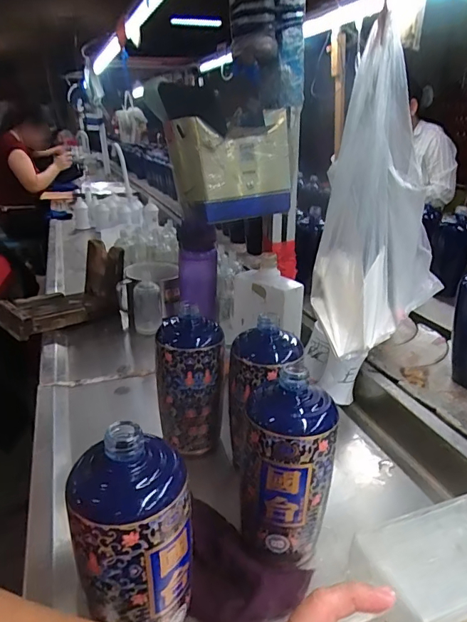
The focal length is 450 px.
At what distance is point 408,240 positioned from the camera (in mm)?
523

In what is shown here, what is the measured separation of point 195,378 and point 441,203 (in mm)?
2026

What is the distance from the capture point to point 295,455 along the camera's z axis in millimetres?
361

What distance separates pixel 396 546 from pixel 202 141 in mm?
501

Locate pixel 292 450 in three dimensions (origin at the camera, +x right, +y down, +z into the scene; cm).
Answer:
(4.8, 11.2, 35.9)

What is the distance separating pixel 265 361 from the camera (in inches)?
18.55

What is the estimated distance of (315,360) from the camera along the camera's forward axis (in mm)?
726

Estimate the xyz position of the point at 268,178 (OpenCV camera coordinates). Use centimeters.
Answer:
(4.8, -18.5, 62.3)

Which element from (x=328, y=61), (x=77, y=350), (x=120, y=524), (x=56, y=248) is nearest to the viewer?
(x=120, y=524)

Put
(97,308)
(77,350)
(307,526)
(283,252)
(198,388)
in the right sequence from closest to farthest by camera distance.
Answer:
(307,526), (198,388), (283,252), (77,350), (97,308)

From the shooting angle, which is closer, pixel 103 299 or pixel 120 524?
pixel 120 524

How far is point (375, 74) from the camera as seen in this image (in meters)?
0.446

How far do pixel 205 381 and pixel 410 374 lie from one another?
357mm

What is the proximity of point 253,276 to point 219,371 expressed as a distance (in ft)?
0.668

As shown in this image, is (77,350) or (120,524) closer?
(120,524)

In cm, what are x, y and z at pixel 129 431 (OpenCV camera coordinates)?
(-7.0, 8.1, 30.0)

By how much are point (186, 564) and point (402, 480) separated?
318mm

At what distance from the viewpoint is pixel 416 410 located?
1.969 ft

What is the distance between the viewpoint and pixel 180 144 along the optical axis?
59.8 cm

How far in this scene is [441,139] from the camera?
2.035 m

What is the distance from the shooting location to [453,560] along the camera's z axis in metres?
0.377

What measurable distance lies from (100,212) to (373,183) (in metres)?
1.413
